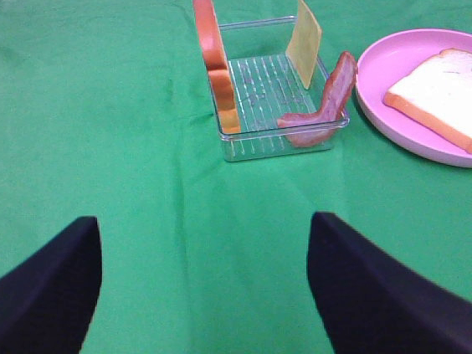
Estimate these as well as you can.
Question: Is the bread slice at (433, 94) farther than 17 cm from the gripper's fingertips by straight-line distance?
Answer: yes

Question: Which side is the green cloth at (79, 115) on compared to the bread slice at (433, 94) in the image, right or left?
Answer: left

